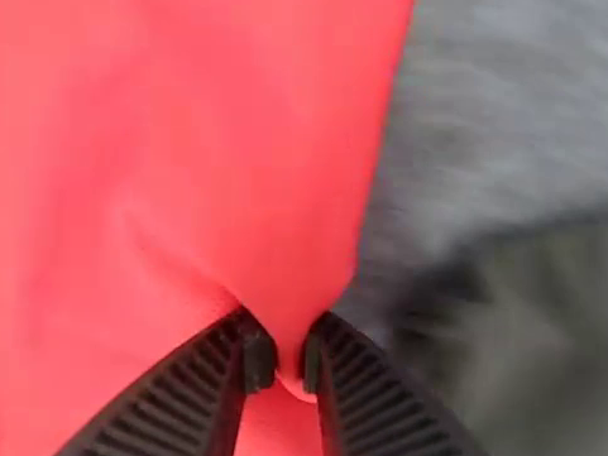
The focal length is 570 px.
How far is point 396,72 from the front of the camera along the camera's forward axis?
0.525ft

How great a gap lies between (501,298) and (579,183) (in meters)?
0.04

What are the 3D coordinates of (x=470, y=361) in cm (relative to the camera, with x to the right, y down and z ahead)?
(5.1, 4.1, 17.4)

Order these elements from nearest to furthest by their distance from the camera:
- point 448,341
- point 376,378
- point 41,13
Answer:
1. point 376,378
2. point 41,13
3. point 448,341

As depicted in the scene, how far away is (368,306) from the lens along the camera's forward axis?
0.574ft

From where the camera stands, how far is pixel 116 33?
0.489 feet

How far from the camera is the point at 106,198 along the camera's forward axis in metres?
0.16

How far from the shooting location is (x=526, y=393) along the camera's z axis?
0.18 m

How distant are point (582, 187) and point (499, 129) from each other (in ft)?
0.10

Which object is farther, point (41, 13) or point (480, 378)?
point (480, 378)

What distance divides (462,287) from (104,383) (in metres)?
0.11

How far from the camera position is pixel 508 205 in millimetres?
168

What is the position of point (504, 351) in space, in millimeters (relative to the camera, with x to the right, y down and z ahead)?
(62, 38, 173)

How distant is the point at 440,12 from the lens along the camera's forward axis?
158mm

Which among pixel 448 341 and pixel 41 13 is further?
pixel 448 341

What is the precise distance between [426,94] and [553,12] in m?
0.04

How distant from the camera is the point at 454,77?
0.528ft
